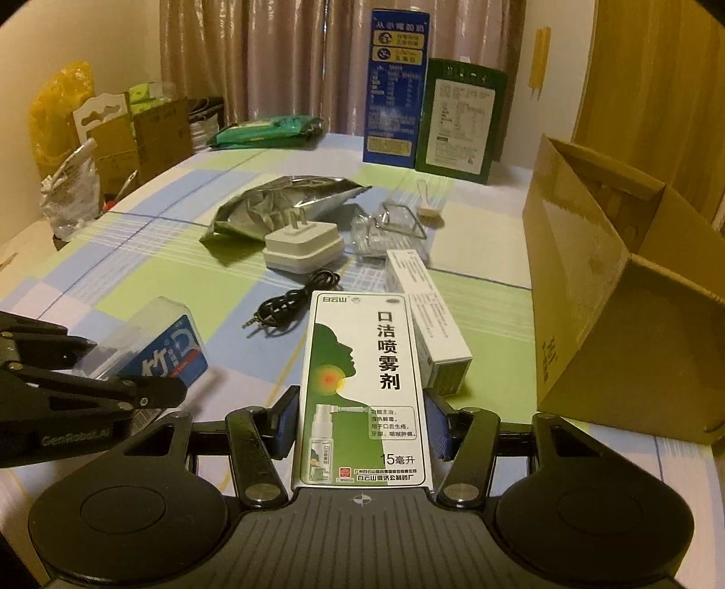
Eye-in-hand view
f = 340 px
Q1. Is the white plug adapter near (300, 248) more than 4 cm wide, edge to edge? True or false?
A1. true

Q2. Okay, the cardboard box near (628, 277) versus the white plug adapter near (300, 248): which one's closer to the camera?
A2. the cardboard box

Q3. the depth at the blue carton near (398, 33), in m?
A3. 0.381 m

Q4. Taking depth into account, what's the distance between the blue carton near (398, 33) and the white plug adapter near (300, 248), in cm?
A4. 39.4 cm

